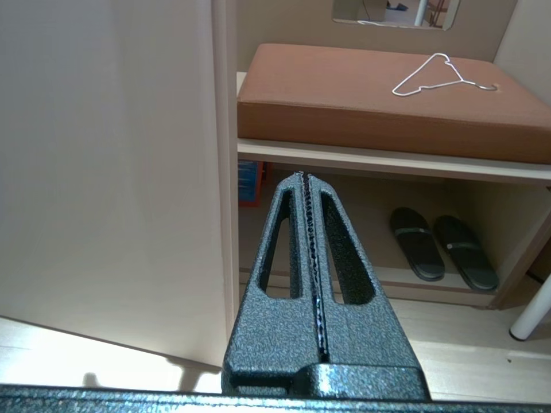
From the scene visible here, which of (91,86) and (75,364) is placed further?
(75,364)

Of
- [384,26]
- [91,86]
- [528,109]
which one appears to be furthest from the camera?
[384,26]

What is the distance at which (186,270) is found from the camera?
652mm

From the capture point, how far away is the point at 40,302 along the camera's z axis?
82.5cm

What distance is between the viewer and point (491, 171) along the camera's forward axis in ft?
2.529

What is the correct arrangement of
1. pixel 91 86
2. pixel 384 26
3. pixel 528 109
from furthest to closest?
pixel 384 26
pixel 528 109
pixel 91 86

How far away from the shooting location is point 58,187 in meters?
0.589

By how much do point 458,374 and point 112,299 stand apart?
2.640 ft

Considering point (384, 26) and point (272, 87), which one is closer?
point (272, 87)

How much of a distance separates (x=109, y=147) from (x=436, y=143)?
639 millimetres

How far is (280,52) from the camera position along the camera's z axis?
1.016 meters

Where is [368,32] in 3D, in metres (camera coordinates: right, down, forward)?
(0.278, -0.523, 1.117)

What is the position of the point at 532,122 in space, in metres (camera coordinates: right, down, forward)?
(0.524, -0.172, 0.760)

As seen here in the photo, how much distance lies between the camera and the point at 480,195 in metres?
1.083

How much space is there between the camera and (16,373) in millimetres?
805

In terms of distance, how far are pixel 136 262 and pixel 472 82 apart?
0.884 metres

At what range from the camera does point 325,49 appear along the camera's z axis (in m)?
1.064

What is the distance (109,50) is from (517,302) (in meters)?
1.134

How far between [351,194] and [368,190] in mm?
69

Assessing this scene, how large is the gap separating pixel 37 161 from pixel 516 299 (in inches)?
46.20

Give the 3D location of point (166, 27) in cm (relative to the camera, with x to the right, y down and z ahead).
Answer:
(-11.8, -19.3, 39.4)

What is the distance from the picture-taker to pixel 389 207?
122.7cm

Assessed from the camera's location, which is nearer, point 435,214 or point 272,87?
point 272,87
